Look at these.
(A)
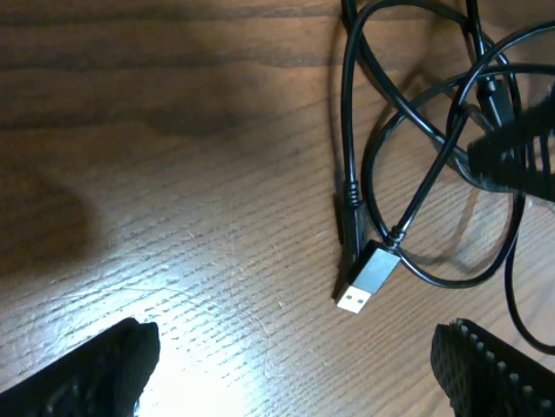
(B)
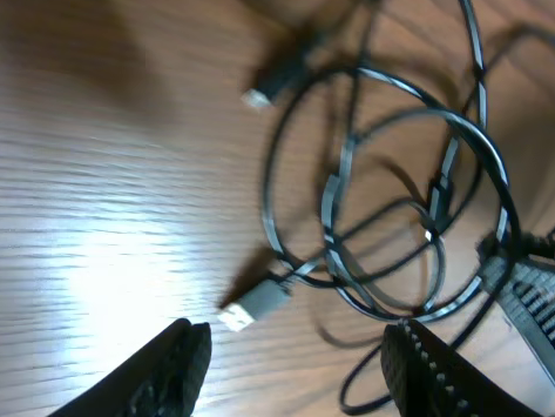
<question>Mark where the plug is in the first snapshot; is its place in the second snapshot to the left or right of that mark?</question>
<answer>left</answer>
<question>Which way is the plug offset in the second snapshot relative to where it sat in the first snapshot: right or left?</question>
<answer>left</answer>
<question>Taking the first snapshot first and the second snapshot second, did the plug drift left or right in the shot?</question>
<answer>left</answer>
